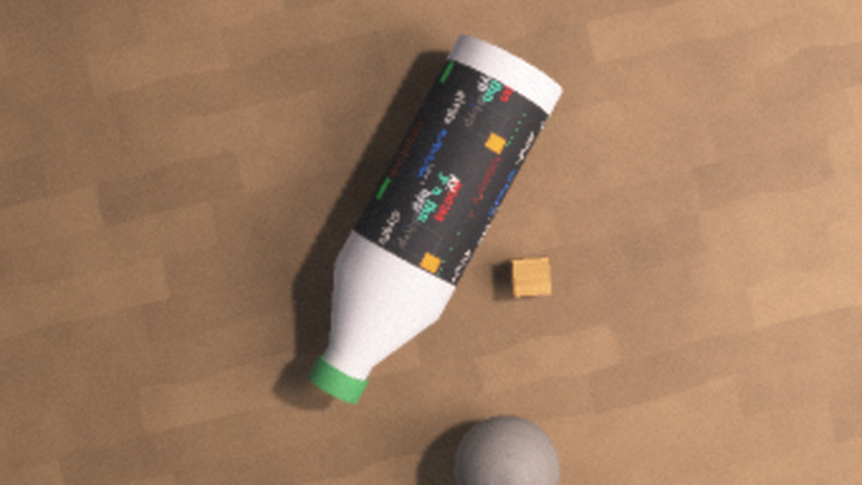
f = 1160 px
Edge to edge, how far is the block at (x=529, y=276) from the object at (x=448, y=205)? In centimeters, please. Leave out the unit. 2
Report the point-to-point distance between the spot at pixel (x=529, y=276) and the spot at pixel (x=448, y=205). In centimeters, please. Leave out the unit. 7
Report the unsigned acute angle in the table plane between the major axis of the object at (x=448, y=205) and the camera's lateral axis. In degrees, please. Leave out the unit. 61
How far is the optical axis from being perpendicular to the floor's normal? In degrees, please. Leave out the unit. 88
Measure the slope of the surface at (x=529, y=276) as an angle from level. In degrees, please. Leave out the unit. 1
